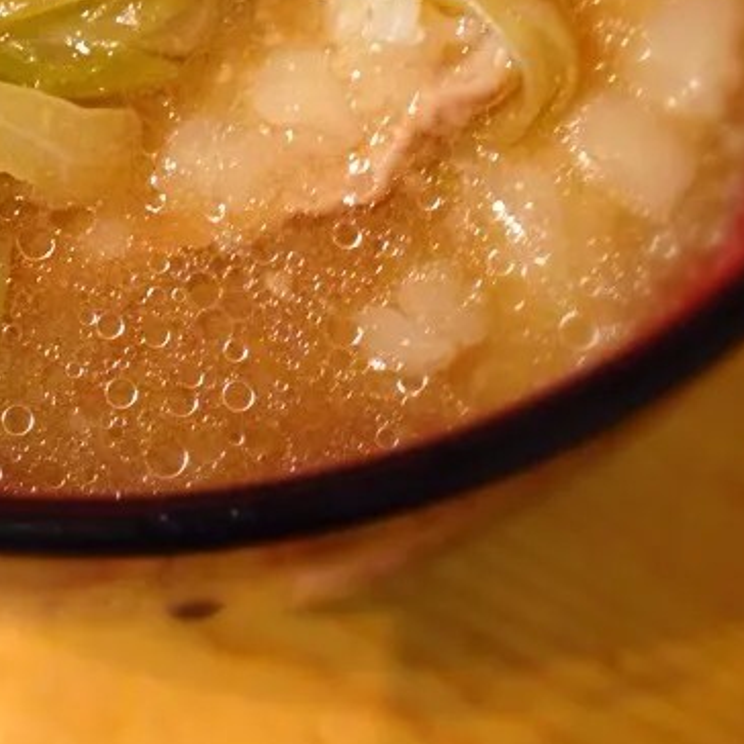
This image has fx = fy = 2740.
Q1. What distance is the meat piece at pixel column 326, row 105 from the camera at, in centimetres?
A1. 20.1 cm or so.

